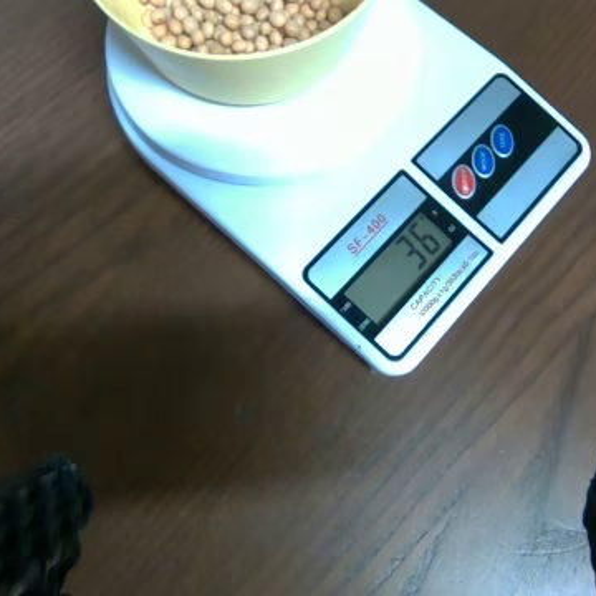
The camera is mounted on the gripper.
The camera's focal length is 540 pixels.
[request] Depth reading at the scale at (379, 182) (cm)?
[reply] 23.8
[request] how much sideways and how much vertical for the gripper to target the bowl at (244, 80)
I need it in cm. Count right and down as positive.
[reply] (-3.8, -5.7)
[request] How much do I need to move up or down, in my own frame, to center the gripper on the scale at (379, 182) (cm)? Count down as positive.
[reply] -1.3
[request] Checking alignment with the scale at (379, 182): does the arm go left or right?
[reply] right
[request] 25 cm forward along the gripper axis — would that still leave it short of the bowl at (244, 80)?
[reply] no
